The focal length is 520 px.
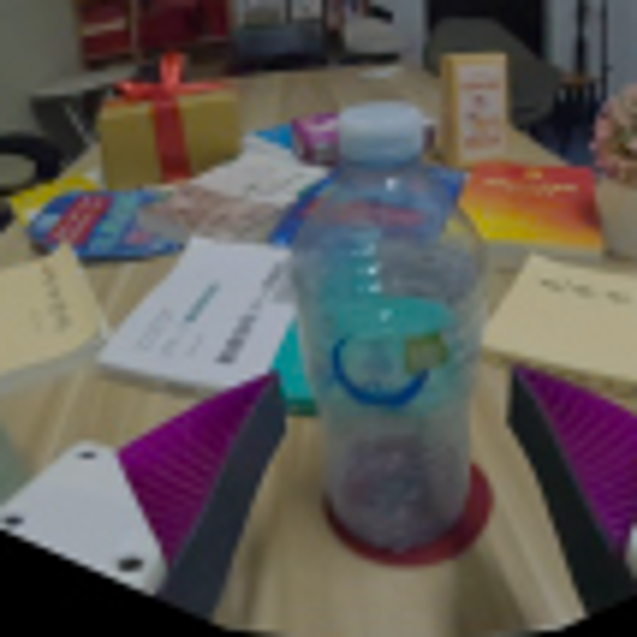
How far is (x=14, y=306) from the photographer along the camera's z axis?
17.51 inches

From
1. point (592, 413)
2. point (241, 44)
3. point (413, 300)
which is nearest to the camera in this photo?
point (592, 413)

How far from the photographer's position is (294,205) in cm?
57.6

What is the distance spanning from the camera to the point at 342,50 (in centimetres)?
265.0

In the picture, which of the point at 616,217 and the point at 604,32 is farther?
the point at 604,32

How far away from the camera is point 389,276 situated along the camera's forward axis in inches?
6.08

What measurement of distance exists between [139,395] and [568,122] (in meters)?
3.420

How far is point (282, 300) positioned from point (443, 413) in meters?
0.261

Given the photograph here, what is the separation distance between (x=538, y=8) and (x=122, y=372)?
3683mm

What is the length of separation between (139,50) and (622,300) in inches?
125.45

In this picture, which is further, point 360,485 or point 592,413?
point 360,485

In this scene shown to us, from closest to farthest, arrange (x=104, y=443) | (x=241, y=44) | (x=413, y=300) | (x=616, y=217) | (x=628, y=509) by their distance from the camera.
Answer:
1. (x=628, y=509)
2. (x=413, y=300)
3. (x=104, y=443)
4. (x=616, y=217)
5. (x=241, y=44)

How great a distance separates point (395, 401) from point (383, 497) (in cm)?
6.5

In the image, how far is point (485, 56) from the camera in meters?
0.603

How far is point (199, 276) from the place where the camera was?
474 mm

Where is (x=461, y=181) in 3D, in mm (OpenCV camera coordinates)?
(167, -158, 579)

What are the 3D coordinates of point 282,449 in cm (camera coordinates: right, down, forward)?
(-2.4, 8.3, 31.9)

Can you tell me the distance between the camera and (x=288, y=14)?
2755 millimetres

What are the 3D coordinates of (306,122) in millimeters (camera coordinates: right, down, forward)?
(-22, -288, 734)

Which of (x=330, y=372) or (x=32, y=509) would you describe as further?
(x=330, y=372)

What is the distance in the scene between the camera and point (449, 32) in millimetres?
2438

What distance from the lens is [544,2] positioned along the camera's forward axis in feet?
9.299

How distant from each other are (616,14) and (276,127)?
3486 millimetres
